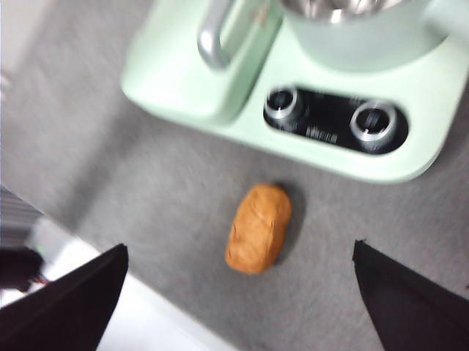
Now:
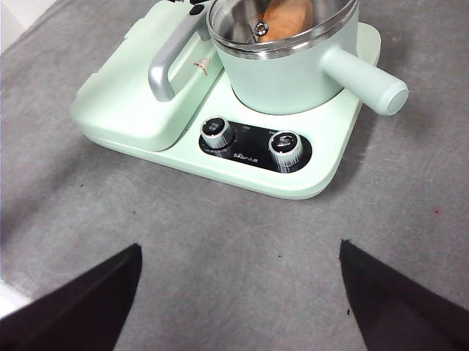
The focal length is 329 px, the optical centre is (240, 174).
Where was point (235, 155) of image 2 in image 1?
[309, 129]
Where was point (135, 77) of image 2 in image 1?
[184, 36]
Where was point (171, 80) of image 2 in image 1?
[223, 43]
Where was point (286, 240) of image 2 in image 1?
[372, 224]
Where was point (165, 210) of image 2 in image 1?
[233, 183]
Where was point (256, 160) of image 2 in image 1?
[335, 136]
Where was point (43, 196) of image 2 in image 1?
[114, 165]
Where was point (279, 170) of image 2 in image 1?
[366, 151]
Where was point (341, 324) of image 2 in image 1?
hidden
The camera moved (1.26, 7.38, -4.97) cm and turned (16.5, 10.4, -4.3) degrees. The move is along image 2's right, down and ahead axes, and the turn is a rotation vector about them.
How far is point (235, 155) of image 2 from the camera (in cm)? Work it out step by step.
Same point in image 1: (309, 129)
Lens distortion: small
With the camera's turn undone = (309, 129) rotated by (-16.5, -10.4, 4.3) degrees = (248, 228)
Shift in y = 228 - 155 = 73 px
Pixels from centre = 228 - 174 = 54 px
Depth = (focal length * move down - pixels from centre * move ahead) / shift = (329 * 7.38 - 54 * (-4.97)) / 73 = (2428.02 - (-268.38)) / 73 = 2696.4 / 73 = 36.9 cm
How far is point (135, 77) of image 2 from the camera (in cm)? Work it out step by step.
Same point in image 1: (184, 36)
Lens distortion: small
With the camera's turn undone = (184, 36) rotated by (-16.5, -10.4, 4.3) degrees = (133, 129)
Shift in y = 129 - 77 = 52 px
Pixels from centre = 129 - 174 = -45 px
Depth = (focal length * move down - pixels from centre * move ahead) / shift = (329 * 7.38 - (-45) * (-4.97)) / 52 = (2428.02 - 223.65) / 52 = 2204.37 / 52 = 42.4 cm
